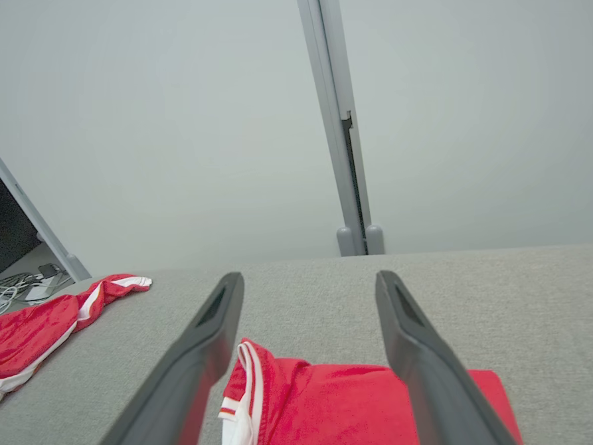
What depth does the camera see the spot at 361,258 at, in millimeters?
It's about 476 millimeters away.
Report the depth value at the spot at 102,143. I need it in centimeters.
Looks like 87.8 centimeters.
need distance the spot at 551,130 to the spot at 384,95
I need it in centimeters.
About 31.1 centimeters, straight-line.
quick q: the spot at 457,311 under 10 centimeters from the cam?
No.
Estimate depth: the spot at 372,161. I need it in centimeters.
The camera is 71.5 centimeters from the spot at 372,161.
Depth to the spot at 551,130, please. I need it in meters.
The camera is 0.594 meters from the spot at 551,130.
